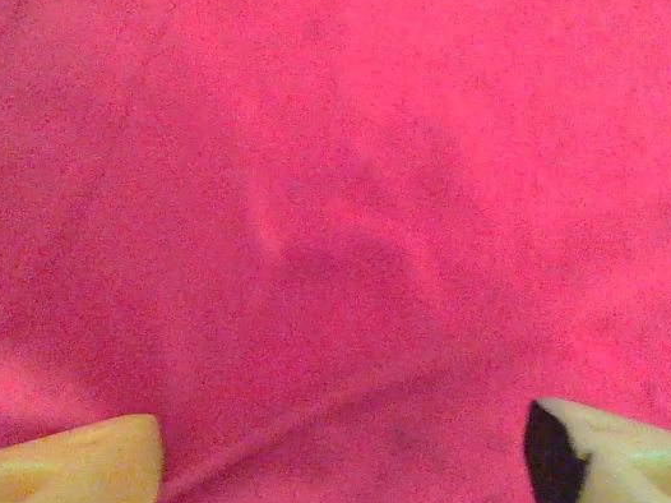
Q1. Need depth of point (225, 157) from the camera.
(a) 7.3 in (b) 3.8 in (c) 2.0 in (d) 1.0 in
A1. (b) 3.8 in

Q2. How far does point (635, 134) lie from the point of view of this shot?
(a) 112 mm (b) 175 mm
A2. (a) 112 mm

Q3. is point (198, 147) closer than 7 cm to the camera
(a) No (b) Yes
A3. (a) No

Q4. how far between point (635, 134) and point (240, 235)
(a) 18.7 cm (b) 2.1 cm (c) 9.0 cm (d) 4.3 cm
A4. (c) 9.0 cm

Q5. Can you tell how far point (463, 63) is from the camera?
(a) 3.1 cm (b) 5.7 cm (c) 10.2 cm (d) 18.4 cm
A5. (c) 10.2 cm

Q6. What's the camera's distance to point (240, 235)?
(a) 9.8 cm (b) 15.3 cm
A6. (a) 9.8 cm

